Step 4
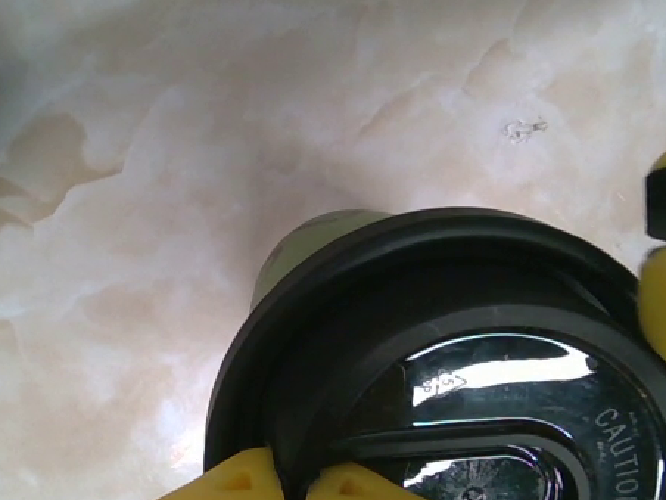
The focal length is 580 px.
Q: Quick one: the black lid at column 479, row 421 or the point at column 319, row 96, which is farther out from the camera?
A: the point at column 319, row 96
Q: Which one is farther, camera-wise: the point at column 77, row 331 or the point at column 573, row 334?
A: the point at column 77, row 331
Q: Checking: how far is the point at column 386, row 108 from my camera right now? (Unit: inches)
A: ~7.8 in
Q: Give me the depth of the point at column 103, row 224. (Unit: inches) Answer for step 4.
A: ~7.4 in
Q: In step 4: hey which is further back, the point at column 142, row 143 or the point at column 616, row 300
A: the point at column 142, row 143
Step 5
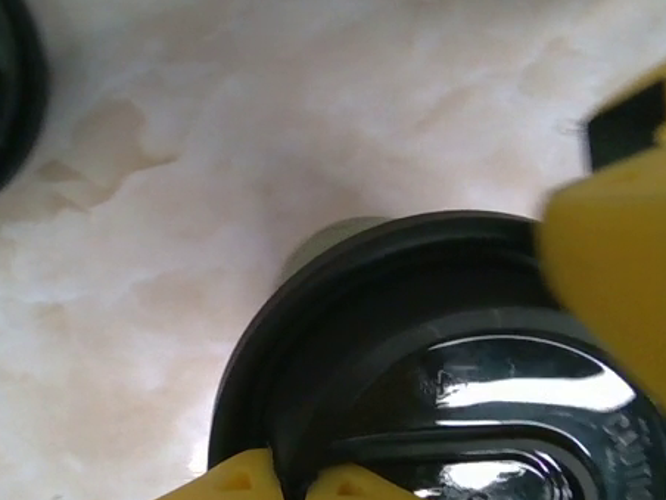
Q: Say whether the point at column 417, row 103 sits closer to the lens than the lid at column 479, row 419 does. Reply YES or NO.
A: NO
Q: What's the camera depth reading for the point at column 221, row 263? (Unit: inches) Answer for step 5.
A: ~7.8 in
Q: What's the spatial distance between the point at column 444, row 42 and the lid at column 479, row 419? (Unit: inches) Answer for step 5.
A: ~5.5 in
